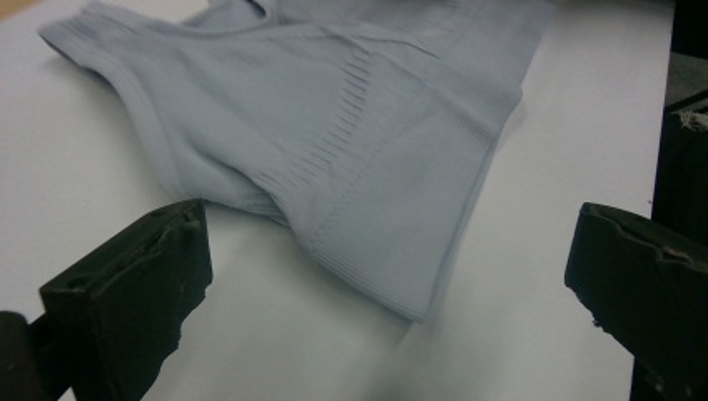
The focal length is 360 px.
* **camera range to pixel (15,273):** 7 inches
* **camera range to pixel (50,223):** 8 inches
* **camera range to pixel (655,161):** 9 inches
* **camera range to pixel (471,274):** 7 inches
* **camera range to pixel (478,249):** 7 inches
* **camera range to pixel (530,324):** 7 inches
